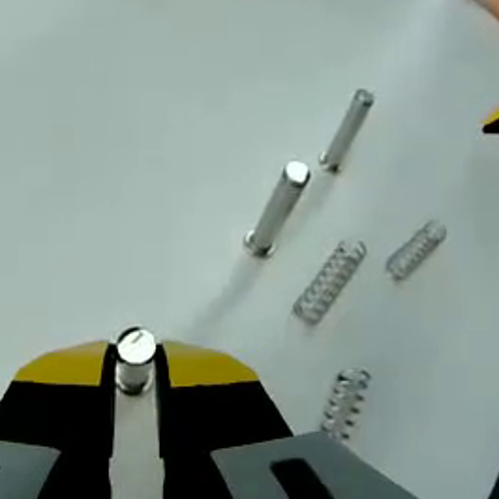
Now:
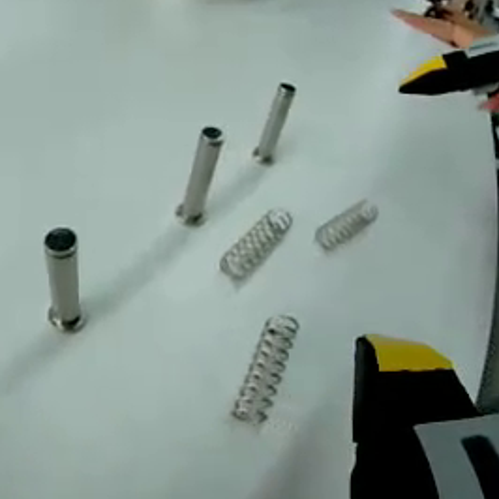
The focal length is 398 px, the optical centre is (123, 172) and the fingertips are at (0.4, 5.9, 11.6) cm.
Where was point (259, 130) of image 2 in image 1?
[328, 139]
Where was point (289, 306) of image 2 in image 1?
[362, 356]
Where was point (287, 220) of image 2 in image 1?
[362, 251]
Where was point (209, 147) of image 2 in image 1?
[290, 187]
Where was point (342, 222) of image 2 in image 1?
[413, 249]
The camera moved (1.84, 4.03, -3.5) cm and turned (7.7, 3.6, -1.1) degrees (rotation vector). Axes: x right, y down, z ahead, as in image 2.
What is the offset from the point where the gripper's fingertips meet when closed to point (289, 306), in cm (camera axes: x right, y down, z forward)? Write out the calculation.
In image 1: (362, 356)
Lens distortion: too large to triangulate
Estimated depth: about 18.3 cm
Right of the camera: about 8.5 cm
Down from the camera: about 6.9 cm
Offset = (right, down, depth) - fingertips = (8.5, 6.9, 18.3) - (0.4, 5.9, 11.6) = (8.1, 1.0, 6.7) cm
Between the fingers? no
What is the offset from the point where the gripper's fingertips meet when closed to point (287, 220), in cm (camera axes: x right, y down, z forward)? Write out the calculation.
In image 1: (362, 251)
Lens distortion: too large to triangulate
Estimated depth: about 21.7 cm
Right of the camera: about 9.6 cm
Down from the camera: about 2.8 cm
Offset = (right, down, depth) - fingertips = (9.6, 2.8, 21.7) - (0.4, 5.9, 11.6) = (9.2, -3.1, 10.1) cm
Between the fingers? no
